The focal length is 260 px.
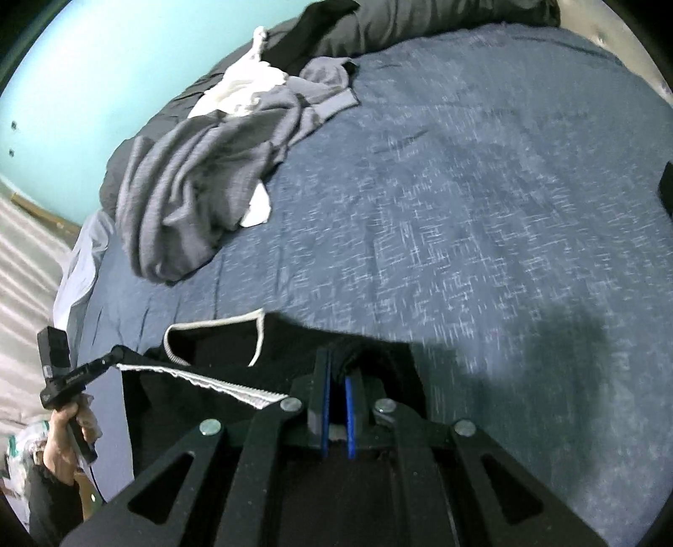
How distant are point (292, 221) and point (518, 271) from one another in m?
0.252

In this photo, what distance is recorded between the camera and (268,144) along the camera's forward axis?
35.9 centimetres

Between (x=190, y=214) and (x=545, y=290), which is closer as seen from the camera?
(x=545, y=290)

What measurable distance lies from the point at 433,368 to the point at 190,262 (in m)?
0.368

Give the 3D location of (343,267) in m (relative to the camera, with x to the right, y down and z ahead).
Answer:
(0.008, -0.019, 0.246)

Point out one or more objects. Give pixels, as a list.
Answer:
- turquoise wall [105, 59]

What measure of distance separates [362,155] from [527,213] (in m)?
0.209

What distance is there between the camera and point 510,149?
0.650 feet

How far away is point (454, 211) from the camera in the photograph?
0.685 ft

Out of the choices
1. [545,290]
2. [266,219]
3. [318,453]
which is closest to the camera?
[318,453]

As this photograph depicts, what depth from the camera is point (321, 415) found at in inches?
2.85

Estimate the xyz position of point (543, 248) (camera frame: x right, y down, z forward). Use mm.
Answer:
(168, -31, 156)

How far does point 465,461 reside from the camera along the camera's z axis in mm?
50

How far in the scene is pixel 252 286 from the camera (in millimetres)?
297

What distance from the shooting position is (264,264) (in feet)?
0.987

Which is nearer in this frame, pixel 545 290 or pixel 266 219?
pixel 545 290

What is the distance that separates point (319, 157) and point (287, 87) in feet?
0.686

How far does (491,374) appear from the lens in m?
0.150
